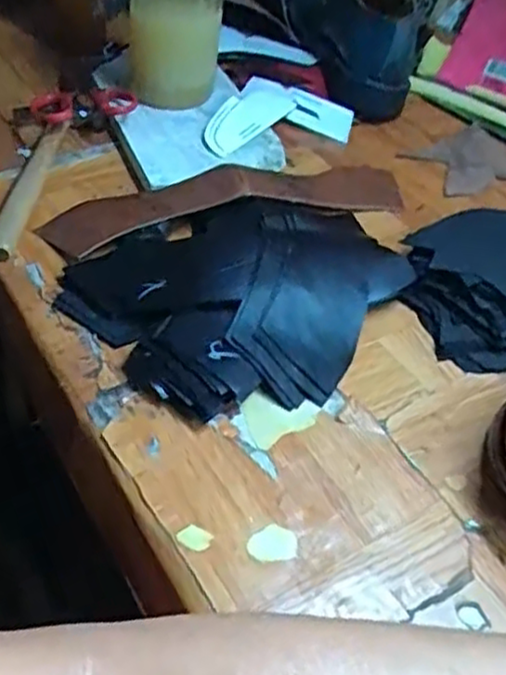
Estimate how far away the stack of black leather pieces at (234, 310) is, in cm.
55.2
